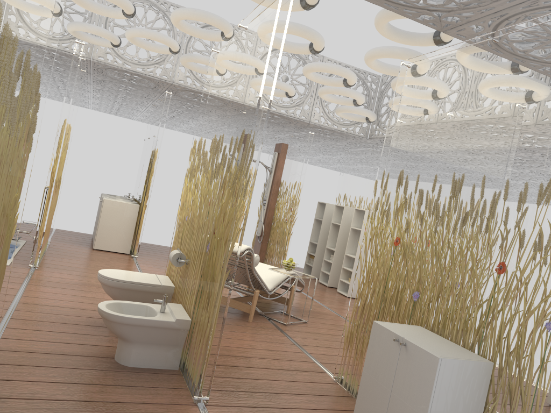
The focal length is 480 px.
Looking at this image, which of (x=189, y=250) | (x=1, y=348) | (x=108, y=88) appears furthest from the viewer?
(x=108, y=88)

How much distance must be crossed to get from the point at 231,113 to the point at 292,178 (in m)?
5.17

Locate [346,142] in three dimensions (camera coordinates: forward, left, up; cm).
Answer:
(996, -149, 133)

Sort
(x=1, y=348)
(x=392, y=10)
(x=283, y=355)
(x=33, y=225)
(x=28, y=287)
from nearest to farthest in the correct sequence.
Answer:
(x=1, y=348) → (x=392, y=10) → (x=283, y=355) → (x=28, y=287) → (x=33, y=225)

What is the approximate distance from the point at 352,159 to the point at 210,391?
22.0ft

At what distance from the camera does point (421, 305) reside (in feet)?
10.0

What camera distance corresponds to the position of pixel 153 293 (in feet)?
13.0

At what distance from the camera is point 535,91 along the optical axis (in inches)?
101

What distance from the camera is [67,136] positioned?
586cm

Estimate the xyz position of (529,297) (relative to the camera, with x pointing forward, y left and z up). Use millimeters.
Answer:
(2359, -1254, -451)

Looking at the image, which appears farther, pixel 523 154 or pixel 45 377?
pixel 45 377

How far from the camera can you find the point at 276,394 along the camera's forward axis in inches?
130

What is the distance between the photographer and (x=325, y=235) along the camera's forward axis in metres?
9.15

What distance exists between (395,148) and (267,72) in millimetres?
1208

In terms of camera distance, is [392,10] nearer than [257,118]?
No

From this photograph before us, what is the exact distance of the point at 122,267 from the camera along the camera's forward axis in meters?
6.44

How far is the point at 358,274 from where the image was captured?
12.4 ft

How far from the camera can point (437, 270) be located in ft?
9.77

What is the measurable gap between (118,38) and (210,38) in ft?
6.04

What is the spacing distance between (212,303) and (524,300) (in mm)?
1724

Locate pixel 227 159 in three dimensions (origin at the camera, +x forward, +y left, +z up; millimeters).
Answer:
(3267, 330, 322)

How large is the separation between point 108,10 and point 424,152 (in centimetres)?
412

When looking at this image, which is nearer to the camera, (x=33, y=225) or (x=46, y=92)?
(x=46, y=92)
